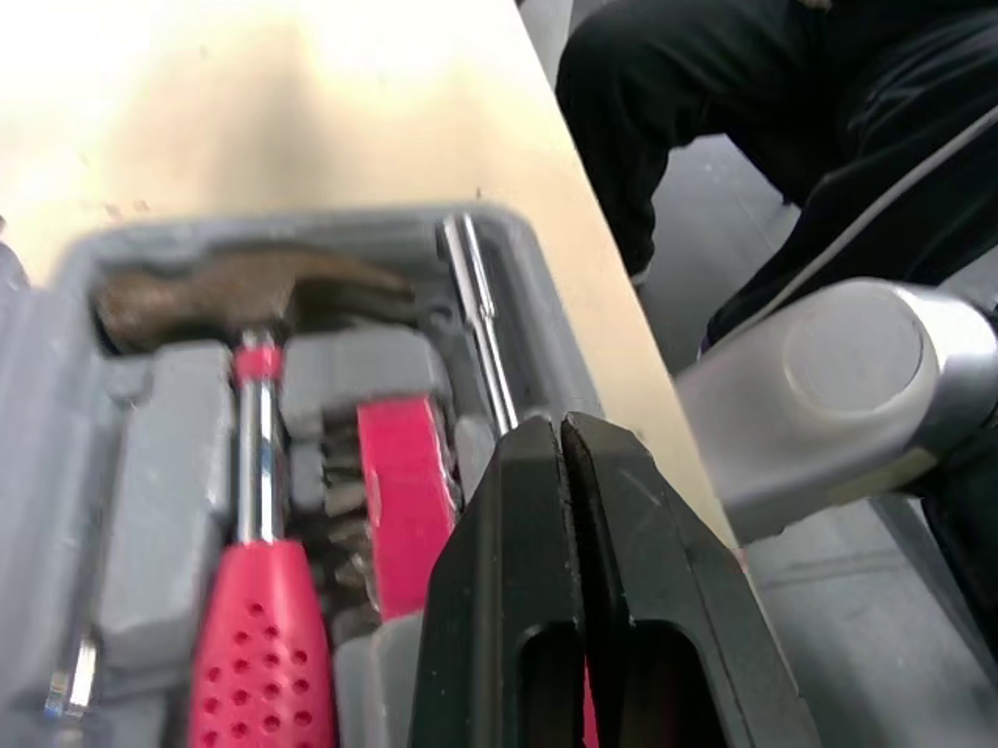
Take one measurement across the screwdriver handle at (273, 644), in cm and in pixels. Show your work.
Physical span ≈ 2.1 cm
Endpoints: (200, 644), (326, 644)
Span in pixels = 326 − 200 = 126 px
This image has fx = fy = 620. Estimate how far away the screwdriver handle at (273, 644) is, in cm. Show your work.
Distance = focal length × physical span / span in pixels = 620 × 2.1 / 126 = 10.3 cm
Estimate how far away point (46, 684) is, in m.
0.099
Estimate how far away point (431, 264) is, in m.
0.164
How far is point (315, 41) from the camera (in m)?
0.264
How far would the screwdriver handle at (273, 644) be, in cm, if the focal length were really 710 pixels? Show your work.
Distance = focal length × physical span / span in pixels = 710 × 2.1 / 126 = 11.8 cm
